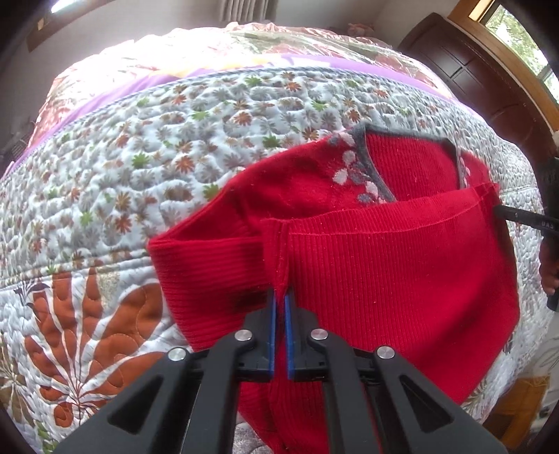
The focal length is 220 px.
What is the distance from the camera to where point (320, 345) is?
0.233 ft

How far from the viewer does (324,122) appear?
15.8 cm

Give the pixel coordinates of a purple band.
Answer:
[217,70]

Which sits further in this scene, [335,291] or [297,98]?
[297,98]

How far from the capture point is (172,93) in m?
0.14

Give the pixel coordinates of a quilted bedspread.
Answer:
(196,140)

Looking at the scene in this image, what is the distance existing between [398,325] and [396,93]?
241 mm

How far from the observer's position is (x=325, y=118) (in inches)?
6.22

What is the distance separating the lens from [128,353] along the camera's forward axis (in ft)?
0.32

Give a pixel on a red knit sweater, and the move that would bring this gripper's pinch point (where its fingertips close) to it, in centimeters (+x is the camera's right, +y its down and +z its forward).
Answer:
[402,251], offset (8.7, -2.5, 0.2)

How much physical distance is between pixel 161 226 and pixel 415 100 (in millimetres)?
303

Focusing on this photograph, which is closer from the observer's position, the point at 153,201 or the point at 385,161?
the point at 153,201

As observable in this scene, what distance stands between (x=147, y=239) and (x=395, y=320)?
17.5 centimetres

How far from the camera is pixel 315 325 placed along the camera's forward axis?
0.09 metres

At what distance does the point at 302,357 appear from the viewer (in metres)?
0.07

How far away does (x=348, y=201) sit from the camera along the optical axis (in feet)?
0.49

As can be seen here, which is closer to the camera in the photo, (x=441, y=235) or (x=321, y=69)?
(x=441, y=235)

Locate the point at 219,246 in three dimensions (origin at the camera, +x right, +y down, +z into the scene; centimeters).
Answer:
(-3.4, 0.5, 12.0)

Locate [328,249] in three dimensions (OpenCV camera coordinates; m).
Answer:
(0.029, 0.007, 0.125)

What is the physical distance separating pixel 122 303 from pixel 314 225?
13.7 centimetres
